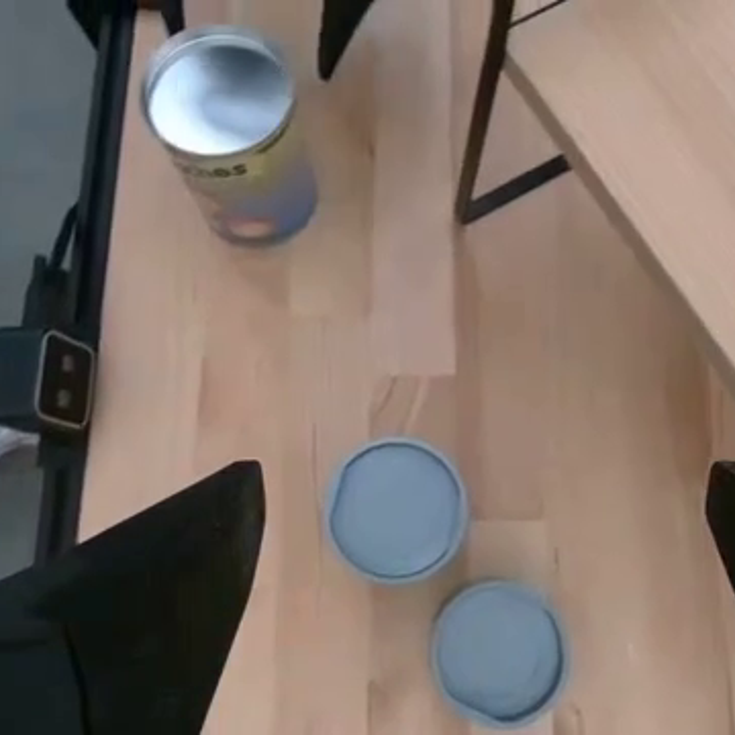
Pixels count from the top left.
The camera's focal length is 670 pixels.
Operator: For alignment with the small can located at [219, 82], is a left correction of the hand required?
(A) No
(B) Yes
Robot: B
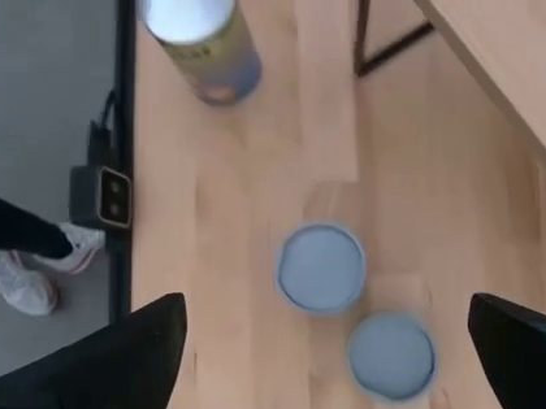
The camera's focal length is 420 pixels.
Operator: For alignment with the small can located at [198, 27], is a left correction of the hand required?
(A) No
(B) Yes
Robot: B
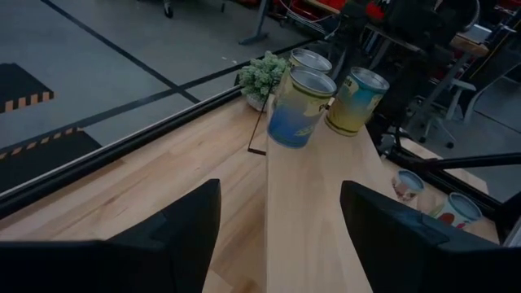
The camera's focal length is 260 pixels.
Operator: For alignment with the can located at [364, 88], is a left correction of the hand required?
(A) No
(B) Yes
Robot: A
